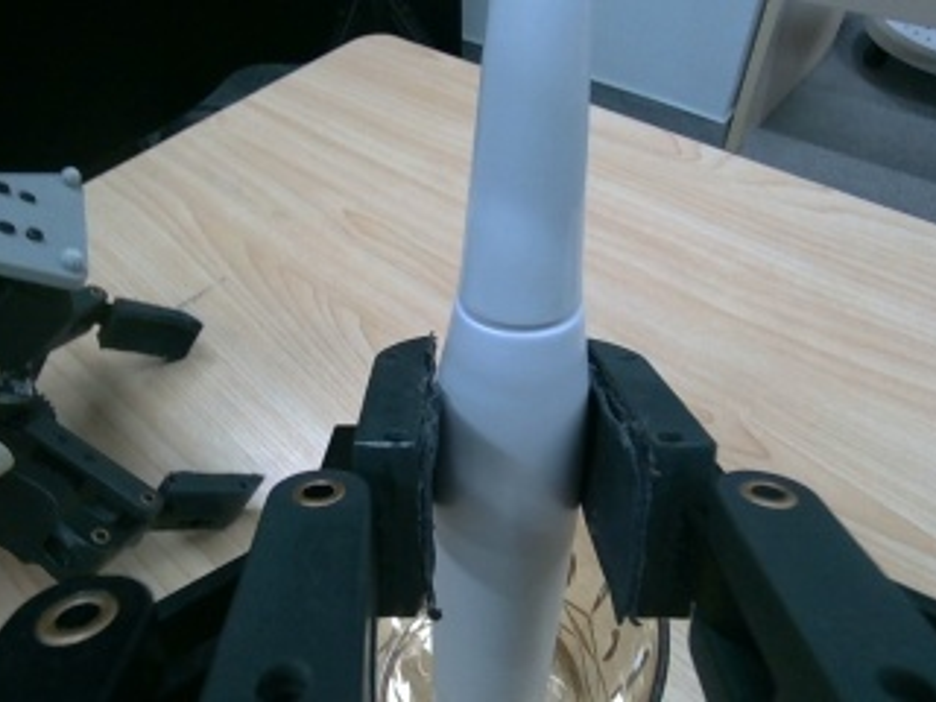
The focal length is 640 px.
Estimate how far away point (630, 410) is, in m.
0.081
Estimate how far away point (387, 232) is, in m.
0.358
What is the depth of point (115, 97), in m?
1.331
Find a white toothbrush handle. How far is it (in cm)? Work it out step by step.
Pixel: (519, 293)
Edges: (443, 349), (586, 352)
Size in pixels = √((586 - 443)² + (352 - 349)²) = 143 px
Actual size ≈ 1.9 cm
Distance = focal length × actual size / size in pixels = 640 × 1.9 / 143 = 8.5 cm
